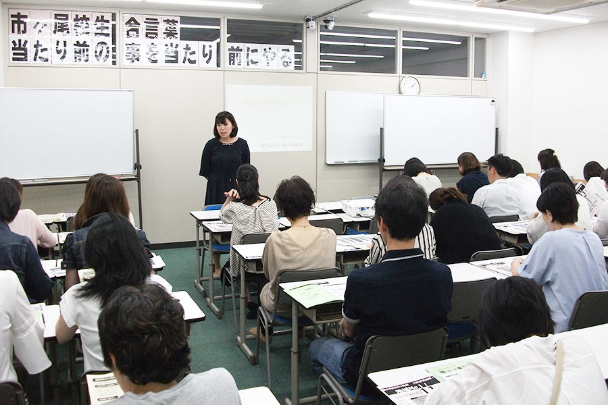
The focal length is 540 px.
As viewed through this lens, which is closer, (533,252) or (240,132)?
(533,252)

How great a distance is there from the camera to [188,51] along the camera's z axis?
22.2 feet

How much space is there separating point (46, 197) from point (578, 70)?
749cm

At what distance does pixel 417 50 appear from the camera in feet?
26.4

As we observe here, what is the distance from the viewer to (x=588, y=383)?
1217 mm

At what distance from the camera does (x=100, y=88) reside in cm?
641

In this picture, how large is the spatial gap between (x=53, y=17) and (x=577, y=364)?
654cm

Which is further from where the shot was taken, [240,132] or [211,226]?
[240,132]

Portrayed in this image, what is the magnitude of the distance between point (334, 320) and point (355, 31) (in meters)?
5.91

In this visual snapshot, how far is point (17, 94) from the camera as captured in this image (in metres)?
5.84

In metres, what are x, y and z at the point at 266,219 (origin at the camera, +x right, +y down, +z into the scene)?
(-0.29, 0.13, 4.19)

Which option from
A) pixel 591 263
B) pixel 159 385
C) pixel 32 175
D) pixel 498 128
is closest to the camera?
pixel 159 385

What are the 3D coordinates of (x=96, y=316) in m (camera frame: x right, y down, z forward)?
(-0.80, 0.44, 2.08)

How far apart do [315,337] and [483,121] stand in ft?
18.3

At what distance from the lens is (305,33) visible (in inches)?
286

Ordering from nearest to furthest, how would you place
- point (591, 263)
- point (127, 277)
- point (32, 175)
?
point (127, 277) → point (591, 263) → point (32, 175)

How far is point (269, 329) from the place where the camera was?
3.68 meters

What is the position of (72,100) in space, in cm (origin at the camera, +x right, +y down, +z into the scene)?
(-263, -116, 611)

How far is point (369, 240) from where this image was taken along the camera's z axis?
394 centimetres

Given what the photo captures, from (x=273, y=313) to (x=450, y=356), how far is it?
130 cm

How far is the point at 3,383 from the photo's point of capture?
1.86 metres

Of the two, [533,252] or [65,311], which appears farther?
[533,252]

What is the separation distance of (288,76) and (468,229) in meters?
4.30
